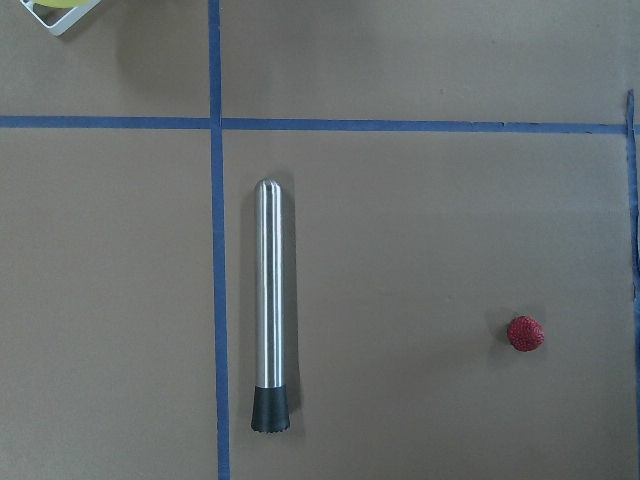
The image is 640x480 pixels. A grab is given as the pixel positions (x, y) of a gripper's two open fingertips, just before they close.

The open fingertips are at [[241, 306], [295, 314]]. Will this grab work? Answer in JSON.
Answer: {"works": true}

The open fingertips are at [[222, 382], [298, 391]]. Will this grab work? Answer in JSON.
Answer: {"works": false, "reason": "off_balance"}

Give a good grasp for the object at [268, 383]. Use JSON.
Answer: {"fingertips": [[242, 302], [294, 302]]}

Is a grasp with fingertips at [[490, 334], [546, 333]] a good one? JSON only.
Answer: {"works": true}

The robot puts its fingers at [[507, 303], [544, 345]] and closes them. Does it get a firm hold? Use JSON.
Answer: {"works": true}

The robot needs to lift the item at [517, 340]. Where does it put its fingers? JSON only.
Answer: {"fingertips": [[510, 359], [525, 305]]}

